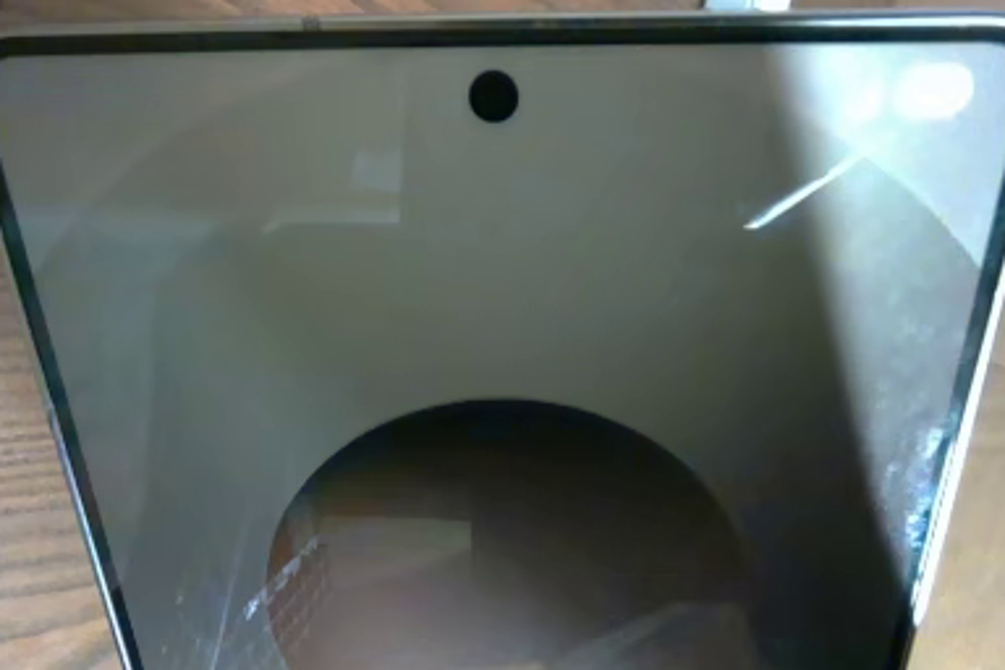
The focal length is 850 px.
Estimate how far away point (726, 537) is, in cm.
8.0
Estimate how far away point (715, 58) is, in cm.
6.2
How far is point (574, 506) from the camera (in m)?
0.079
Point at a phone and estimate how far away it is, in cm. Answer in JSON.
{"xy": [514, 294], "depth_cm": 7.0}
